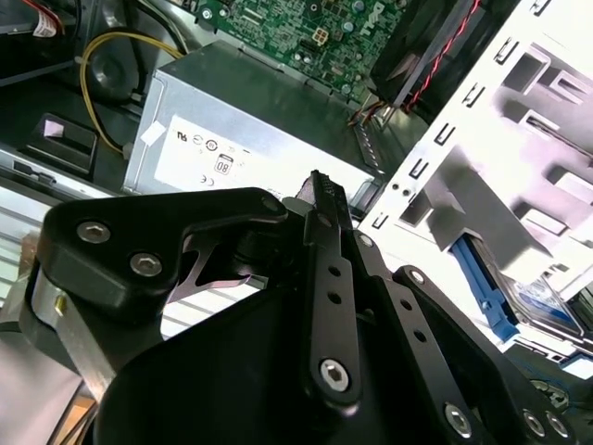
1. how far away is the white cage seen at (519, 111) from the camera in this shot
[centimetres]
32.5 centimetres or so.
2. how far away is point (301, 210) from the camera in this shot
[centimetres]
12.4 centimetres or so.
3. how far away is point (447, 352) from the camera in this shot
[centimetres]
9.7 centimetres or so.
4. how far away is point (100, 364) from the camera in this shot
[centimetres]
6.5 centimetres or so.
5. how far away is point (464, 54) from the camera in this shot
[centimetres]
17.5 centimetres or so.
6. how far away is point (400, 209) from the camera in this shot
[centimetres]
21.0 centimetres or so.
